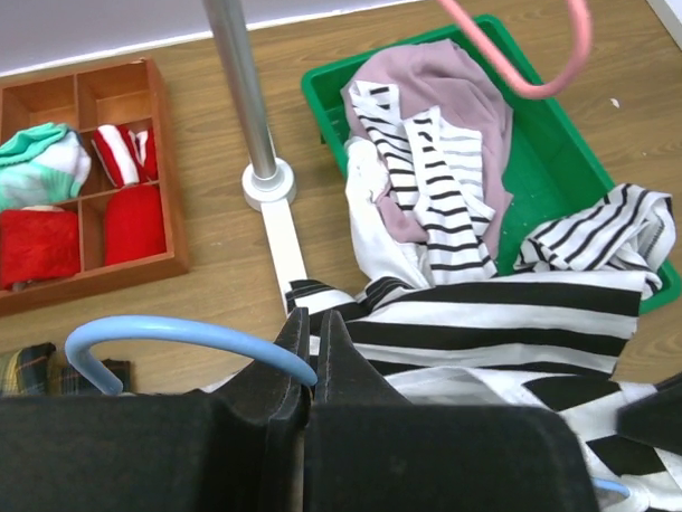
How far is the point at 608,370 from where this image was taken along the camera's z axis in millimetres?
344

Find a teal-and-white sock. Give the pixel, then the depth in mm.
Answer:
(35, 166), 428 mm

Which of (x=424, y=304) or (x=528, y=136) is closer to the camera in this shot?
(x=424, y=304)

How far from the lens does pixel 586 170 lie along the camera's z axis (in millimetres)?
451

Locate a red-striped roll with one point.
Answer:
(129, 153)

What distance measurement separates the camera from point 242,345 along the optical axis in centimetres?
8.2

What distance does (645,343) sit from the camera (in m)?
0.443

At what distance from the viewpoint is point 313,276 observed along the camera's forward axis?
0.469m

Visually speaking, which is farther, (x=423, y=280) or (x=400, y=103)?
(x=400, y=103)

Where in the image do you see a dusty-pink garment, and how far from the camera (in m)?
[447,87], 0.477 m

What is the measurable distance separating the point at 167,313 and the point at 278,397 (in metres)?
0.418

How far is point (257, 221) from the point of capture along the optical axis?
0.492 meters

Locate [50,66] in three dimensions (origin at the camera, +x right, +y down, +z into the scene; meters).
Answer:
(-0.385, -0.252, 0.578)

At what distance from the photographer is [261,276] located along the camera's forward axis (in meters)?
0.469

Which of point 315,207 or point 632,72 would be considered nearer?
point 315,207

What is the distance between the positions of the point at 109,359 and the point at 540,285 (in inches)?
15.50

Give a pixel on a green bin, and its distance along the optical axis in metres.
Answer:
(542,160), 0.506 metres

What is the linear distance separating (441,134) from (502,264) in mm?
154

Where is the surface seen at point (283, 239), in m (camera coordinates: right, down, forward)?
(-0.060, -0.017, 0.461)

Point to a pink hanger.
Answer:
[533, 87]

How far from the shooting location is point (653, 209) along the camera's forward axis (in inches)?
16.24

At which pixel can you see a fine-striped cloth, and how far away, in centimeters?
(442, 171), 43.4 centimeters

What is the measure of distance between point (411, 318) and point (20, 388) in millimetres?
354
